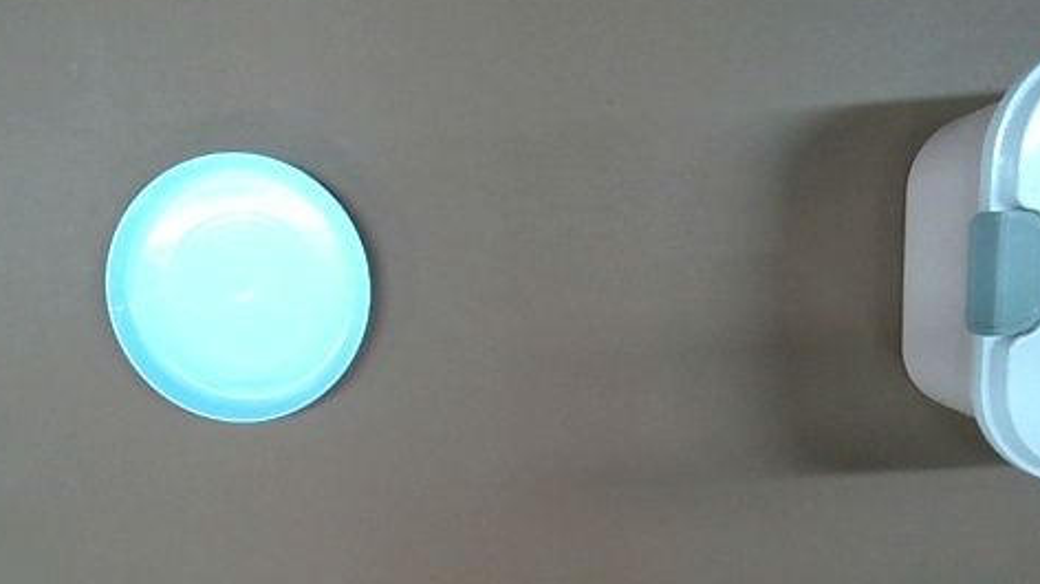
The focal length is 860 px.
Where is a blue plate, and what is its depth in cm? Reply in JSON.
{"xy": [236, 265], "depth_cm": 59.5}
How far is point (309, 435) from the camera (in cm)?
62.4
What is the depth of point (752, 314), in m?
0.599
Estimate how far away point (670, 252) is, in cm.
59.2
